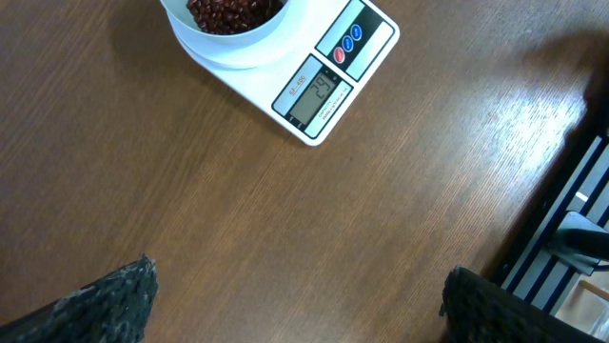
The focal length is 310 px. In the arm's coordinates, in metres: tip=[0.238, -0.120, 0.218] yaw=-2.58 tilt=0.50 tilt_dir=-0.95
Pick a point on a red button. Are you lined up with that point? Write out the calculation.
Red button: pixel (339, 52)
Going straight down, the gripper lands at: (311, 214)
Gap right in the picture ≈ 0.026 m
Gap up in the picture ≈ 0.164 m
Picture right, in the arm's axes = (cos(yaw), sin(yaw)) = (cos(-2.58), sin(-2.58)) = (-0.846, -0.533)
Picture up, in the arm's axes = (-sin(yaw), cos(yaw)) = (0.533, -0.846)
Move = gap right * picture right + gap up * picture up = 0.026 * (-0.846, -0.533) + 0.164 * (0.533, -0.846) = (0.065, -0.153) m
Goal = tip + move = (0.238, -0.120) + (0.065, -0.153) = (0.303, -0.273) m
Length of the move = sqrt(0.065^2 + (-0.153)^2) = 0.166 m
Lined up (within 0.02 m)? 0.166 >= 0.02, so no
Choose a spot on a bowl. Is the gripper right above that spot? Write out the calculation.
Bowl: pixel (188, 31)
Going straight down, the gripper lands at: (311, 214)
Gap right in the picture ≈ -0.107 m
Gap up in the picture ≈ 0.162 m
Picture right, in the arm's axes = (cos(yaw), sin(yaw)) = (cos(-2.58), sin(-2.58)) = (-0.846, -0.533)
Picture up, in the arm's axes = (-sin(yaw), cos(yaw)) = (0.533, -0.846)
Move = gap right * picture right + gap up * picture up = -0.107 * (-0.846, -0.533) + 0.162 * (0.533, -0.846) = (0.177, -0.080) m
Goal = tip + move = (0.238, -0.120) + (0.177, -0.080) = (0.415, -0.200) m
Length of the move = sqrt(0.177^2 + (-0.080)^2) = 0.194 m
Lined up (within 0.02 m)? 0.194 >= 0.02, so no
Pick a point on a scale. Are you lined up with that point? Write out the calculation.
Scale: pixel (301, 72)
Going straight down, the gripper lands at: (311, 214)
Gap right in the picture ≈ -0.012 m
Gap up in the picture ≈ 0.142 m
Picture right, in the arm's axes = (cos(yaw), sin(yaw)) = (cos(-2.58), sin(-2.58)) = (-0.846, -0.533)
Picture up, in the arm's axes = (-sin(yaw), cos(yaw)) = (0.533, -0.846)
Move = gap right * picture right + gap up * picture up = -0.012 * (-0.846, -0.533) + 0.142 * (0.533, -0.846) = (0.086, -0.114) m
Goal = tip + move = (0.238, -0.120) + (0.086, -0.114) = (0.324, -0.234) m
Length of the move = sqrt(0.086^2 + (-0.114)^2) = 0.143 m
Lined up (within 0.02 m)? 0.143 >= 0.02, so no
